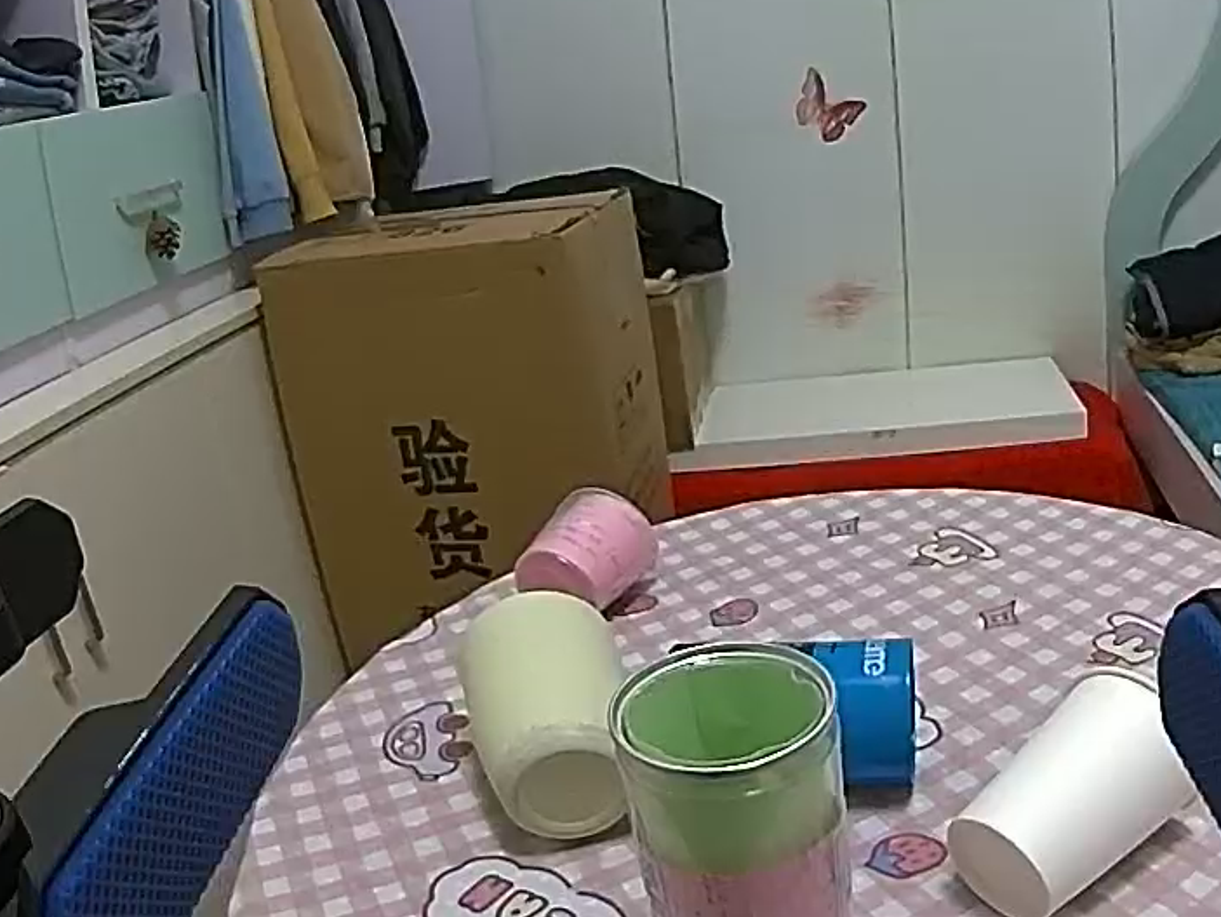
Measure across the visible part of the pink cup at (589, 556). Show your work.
True size ≈ 6.4 cm
Endpoints: (546, 524), (633, 589)
Apparent size = √((633 − 546)² + (589 − 524)²) = 109 px
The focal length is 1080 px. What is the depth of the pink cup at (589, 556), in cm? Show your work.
Depth = focal length × true size ÷ apparent size = 1080 × 6.4 ÷ 109 = 63.4 cm
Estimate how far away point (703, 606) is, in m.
0.622
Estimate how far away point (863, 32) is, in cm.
185.0
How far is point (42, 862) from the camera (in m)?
0.065
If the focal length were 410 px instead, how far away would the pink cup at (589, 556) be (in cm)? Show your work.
Depth = focal length × true size ÷ apparent size = 410 × 6.4 ÷ 109 = 24.1 cm
